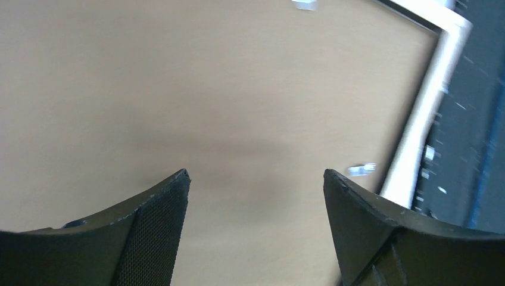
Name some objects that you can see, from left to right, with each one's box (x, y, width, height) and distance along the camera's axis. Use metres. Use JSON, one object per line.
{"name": "small silver metal piece", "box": [348, 163, 28, 13], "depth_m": 0.219}
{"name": "white frame", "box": [380, 0, 92, 209], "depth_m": 0.229}

